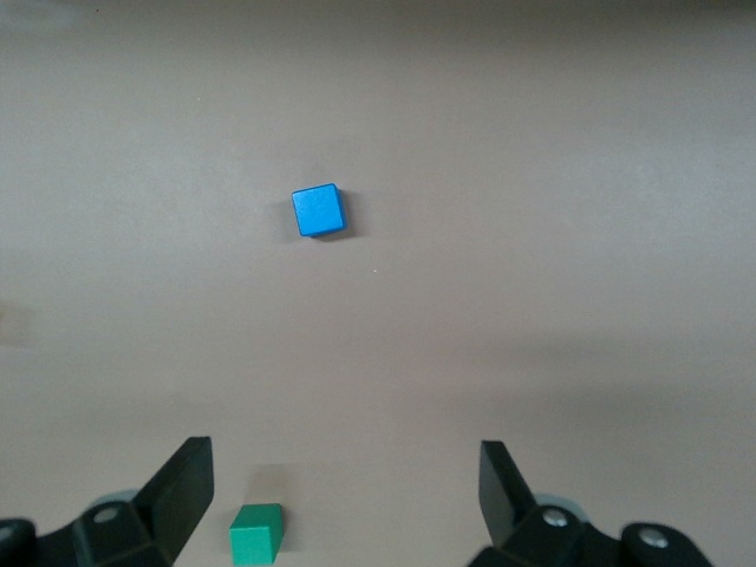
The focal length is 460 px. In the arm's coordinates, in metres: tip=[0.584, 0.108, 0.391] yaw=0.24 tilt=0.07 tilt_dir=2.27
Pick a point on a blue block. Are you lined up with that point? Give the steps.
Blue block: pixel (319, 207)
Where the gripper would land: (380, 317)
Offset right in the image ≈ -0.062 m
Offset up in the image ≈ 0.128 m
Image right, in the arm's axes = (cos(yaw), sin(yaw)) = (cos(0.24), sin(0.24)) = (0.971, 0.238)
Image up, in the arm's axes = (-sin(yaw), cos(yaw)) = (-0.238, 0.971)
Move = offset right × image right + offset up × image up = -0.062 × (0.971, 0.238) + 0.128 × (-0.238, 0.971) = (-0.091, 0.110) m
Target = tip + move = (0.584, 0.108) + (-0.091, 0.110) = (0.493, 0.218) m
Distance to move = √((-0.091)² + 0.110²) = 0.143 m
Lined up (within 0.02 m)? 0.143 ≥ 0.02, so no
